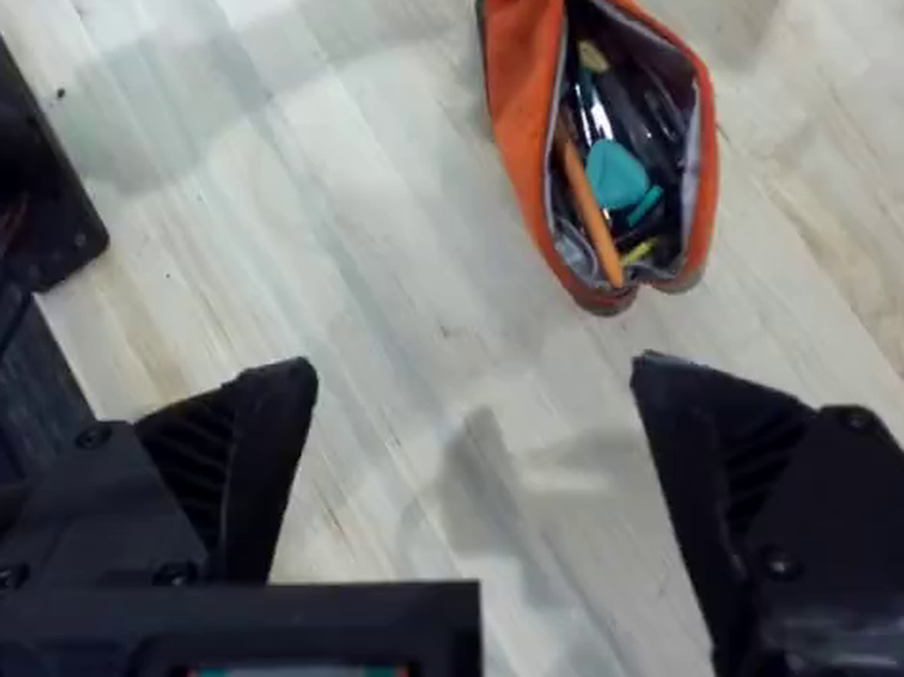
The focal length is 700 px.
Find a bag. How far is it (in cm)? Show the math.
Pixel: (599, 84)
Edge pixels: (503, 157), (713, 134)
Span in the image = √((713 - 503)² + (157 - 134)²) = 211 px
Physical span ≈ 11.4 cm
Distance = focal length · physical span / span in the image = 700 · 11.4 / 211 = 37.8 cm
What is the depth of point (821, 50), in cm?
42.0
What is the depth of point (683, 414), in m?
0.150
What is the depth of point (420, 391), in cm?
44.6
